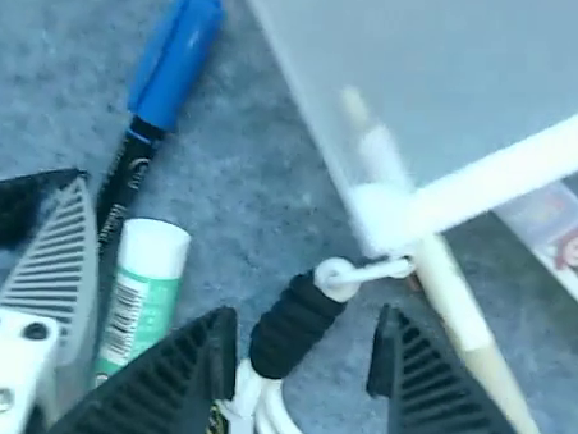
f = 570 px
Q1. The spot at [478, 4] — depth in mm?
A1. around 154 millimetres

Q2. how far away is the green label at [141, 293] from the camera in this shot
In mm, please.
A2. around 171 millimetres

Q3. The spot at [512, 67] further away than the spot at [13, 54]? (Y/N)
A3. N

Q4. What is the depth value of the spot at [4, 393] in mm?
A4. around 117 millimetres

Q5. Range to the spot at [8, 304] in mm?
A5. around 138 millimetres

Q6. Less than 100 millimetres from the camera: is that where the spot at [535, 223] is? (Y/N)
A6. N

